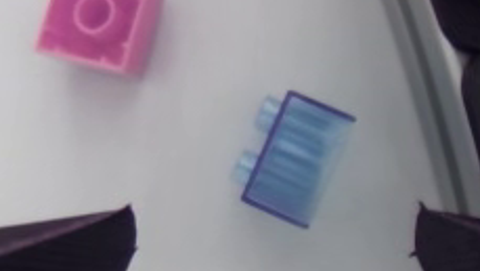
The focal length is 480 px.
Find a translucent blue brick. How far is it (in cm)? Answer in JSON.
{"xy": [294, 154], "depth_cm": 12.0}
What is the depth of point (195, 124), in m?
0.152
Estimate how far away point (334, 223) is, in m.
0.148
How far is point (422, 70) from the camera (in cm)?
13.8
